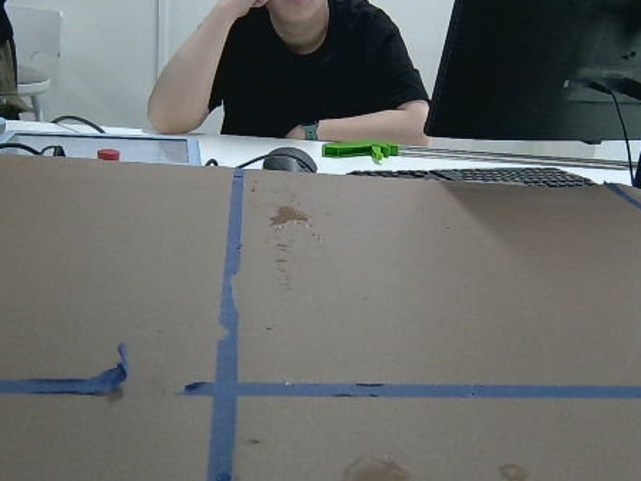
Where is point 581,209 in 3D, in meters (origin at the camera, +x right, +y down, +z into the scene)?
(0.252, -0.030, 0.632)

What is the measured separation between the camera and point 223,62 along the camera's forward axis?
136.7 centimetres

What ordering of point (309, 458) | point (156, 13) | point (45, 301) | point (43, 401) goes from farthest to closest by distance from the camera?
point (156, 13), point (45, 301), point (43, 401), point (309, 458)

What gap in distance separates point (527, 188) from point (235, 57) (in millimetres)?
828

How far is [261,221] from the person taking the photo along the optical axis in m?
0.520

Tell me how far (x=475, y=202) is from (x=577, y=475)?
0.396 metres

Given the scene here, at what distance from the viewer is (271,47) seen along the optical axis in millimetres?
1351

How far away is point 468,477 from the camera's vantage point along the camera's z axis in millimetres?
253

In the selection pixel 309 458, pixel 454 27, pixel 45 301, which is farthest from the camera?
pixel 454 27

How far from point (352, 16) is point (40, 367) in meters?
1.207

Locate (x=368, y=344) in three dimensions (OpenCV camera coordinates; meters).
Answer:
(0.025, 0.054, 0.345)

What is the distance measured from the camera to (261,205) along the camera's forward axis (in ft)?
1.836

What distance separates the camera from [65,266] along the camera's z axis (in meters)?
0.404

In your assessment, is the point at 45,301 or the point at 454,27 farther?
the point at 454,27

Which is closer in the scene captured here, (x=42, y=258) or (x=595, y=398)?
(x=595, y=398)

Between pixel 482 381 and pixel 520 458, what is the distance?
5.8 cm

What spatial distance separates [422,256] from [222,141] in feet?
2.827

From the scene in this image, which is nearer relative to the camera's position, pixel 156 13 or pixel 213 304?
pixel 213 304

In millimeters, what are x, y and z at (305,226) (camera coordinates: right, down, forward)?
(-12, -11, 518)

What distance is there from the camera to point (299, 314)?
373 mm

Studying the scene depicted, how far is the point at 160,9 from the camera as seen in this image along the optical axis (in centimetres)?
237.7

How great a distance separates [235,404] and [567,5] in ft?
2.073

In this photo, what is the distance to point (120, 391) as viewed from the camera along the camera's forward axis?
0.288 metres
